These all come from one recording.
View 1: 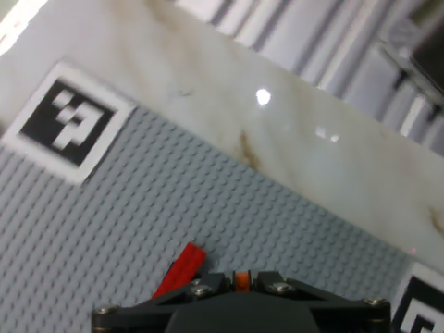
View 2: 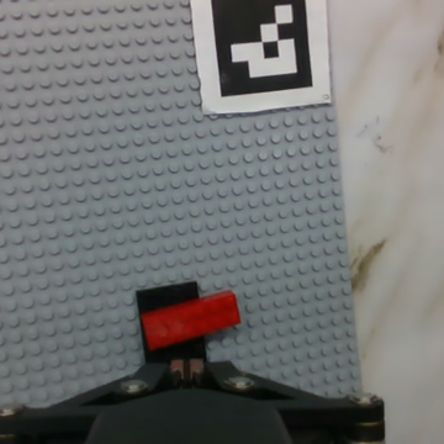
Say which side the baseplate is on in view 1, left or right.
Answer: left
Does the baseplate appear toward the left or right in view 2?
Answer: left
